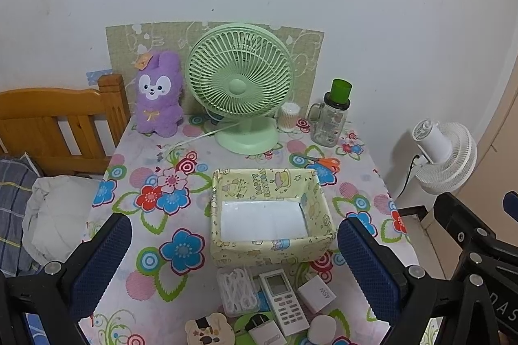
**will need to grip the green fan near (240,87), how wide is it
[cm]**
21.5 cm

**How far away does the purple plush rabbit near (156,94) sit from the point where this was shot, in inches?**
24.1 in

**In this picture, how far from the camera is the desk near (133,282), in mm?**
366 mm

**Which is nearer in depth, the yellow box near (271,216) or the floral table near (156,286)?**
the floral table

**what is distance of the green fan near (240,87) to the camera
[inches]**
18.3 in

